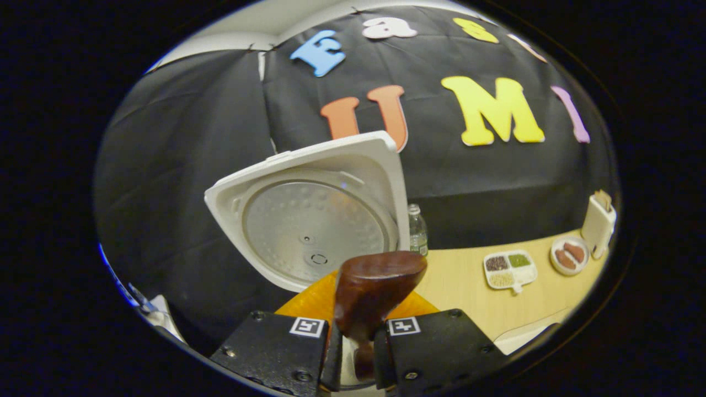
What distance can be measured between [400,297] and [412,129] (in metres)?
0.570

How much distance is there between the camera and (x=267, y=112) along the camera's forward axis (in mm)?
595

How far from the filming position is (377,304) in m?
0.062

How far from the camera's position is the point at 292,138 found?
0.594 meters

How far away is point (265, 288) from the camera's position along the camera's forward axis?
72.1 cm

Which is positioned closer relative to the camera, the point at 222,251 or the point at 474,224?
the point at 474,224

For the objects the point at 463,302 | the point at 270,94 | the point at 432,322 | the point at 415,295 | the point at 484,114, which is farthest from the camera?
the point at 270,94

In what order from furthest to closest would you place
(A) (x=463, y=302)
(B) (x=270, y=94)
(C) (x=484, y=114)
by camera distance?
(B) (x=270, y=94) > (C) (x=484, y=114) > (A) (x=463, y=302)

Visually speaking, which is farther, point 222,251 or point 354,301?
point 222,251

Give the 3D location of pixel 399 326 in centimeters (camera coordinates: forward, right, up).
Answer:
(6.4, 2.1, -6.7)

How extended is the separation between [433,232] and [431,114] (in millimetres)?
444

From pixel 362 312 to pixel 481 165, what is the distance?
0.608 meters

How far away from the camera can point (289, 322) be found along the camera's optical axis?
64mm

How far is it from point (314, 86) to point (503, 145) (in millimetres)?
737

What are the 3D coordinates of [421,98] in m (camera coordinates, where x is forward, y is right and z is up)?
(0.473, 0.219, 0.394)

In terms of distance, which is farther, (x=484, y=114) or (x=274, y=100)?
(x=274, y=100)

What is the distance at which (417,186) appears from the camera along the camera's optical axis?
54.1 cm

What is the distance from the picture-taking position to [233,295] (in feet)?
1.918

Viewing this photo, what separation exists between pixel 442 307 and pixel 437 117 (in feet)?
2.019

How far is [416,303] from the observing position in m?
0.090

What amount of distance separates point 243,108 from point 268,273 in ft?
2.569

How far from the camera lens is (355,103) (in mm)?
533

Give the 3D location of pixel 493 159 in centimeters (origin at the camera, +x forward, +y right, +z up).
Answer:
(44.8, 46.1, 16.4)
